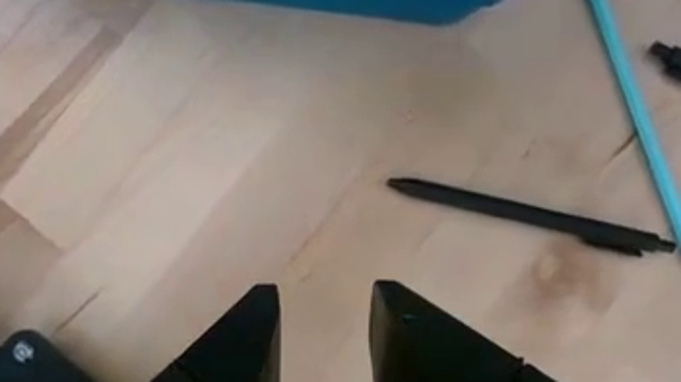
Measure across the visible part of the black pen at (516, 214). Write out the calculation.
Real size ≈ 14.6 cm
Opposite edges: (388, 185), (672, 251)
Size in pixels = sqrt((672 - 388)^2 + (251 - 185)^2) = 292 px
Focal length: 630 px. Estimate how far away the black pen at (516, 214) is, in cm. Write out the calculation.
Distance = focal length * real size / size in pixels = 630 * 14.6 / 292 = 31.5 cm
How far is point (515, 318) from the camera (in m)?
0.318
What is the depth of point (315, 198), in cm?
32.6
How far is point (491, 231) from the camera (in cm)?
32.1
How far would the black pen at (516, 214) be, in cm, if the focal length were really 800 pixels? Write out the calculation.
Distance = focal length * real size / size in pixels = 800 * 14.6 / 292 = 40.0 cm
